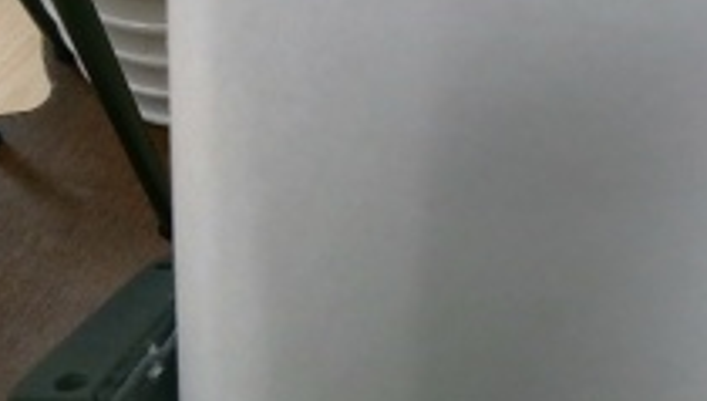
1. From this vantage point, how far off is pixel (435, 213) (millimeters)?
Approx. 50 millimetres
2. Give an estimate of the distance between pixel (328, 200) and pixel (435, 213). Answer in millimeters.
Approx. 8 millimetres
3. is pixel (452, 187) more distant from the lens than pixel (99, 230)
No
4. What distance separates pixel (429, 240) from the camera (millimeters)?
Approx. 50 millimetres
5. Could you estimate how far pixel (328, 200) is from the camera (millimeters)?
Approx. 52 millimetres
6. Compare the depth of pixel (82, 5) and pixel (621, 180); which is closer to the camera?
Pixel (621, 180)
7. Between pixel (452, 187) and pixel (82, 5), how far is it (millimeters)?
Approx. 113 millimetres
